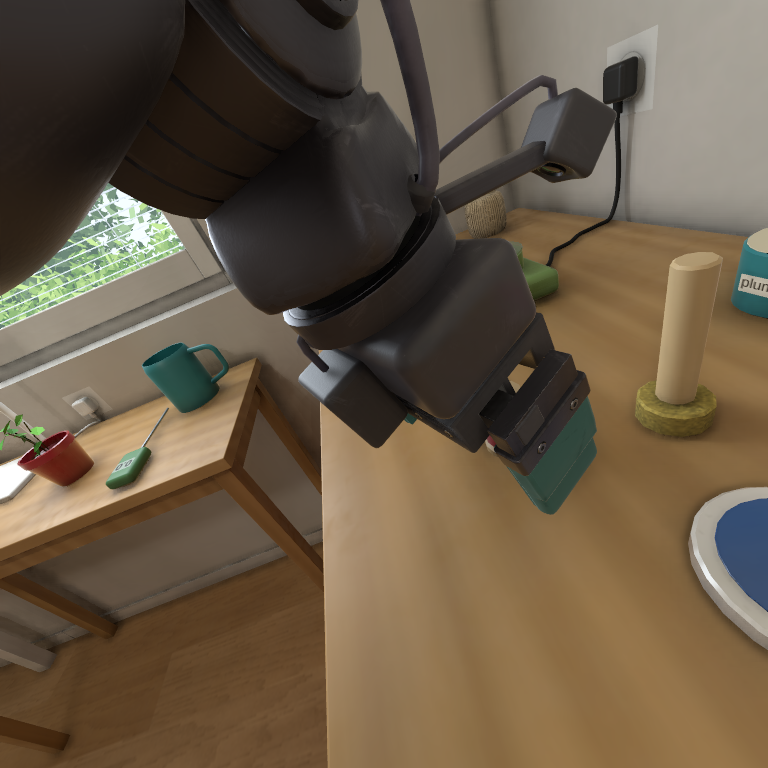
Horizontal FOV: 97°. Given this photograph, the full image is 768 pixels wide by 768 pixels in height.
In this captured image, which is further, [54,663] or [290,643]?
[54,663]

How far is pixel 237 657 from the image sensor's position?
1069 millimetres

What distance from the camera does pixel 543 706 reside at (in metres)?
0.14

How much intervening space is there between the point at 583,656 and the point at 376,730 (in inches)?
3.87

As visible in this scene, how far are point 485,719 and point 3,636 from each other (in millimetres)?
1877

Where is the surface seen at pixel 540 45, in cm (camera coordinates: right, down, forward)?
(25.2, -54.6, 54.7)

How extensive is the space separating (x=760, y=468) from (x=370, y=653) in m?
0.23

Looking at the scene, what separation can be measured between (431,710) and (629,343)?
30.1 cm

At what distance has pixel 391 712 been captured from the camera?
157 millimetres

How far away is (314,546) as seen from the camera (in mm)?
1297

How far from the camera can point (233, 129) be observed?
0.244ft

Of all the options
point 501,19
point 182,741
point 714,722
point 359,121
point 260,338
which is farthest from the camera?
point 182,741

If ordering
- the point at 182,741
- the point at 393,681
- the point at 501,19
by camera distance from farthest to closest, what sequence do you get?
the point at 182,741 > the point at 501,19 > the point at 393,681

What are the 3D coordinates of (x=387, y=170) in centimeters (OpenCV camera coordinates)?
(0.1, -5.7, 9.0)

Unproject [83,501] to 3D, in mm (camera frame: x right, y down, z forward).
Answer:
(-534, 209, 603)

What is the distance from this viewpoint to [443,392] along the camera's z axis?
0.338ft

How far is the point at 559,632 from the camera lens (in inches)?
6.24

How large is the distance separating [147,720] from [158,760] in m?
0.13

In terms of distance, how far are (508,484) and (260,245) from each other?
0.678 feet

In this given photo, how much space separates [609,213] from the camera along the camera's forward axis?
54.6cm

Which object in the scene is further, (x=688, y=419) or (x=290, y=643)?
(x=290, y=643)

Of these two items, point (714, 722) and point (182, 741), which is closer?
point (714, 722)

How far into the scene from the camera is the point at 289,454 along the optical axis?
1.07 meters
